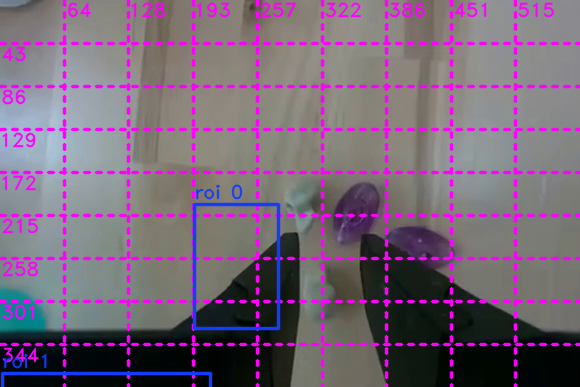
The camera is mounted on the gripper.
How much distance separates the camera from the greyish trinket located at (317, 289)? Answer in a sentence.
The depth is 146 mm.

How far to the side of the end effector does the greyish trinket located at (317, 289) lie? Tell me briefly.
About 2 mm to the left.

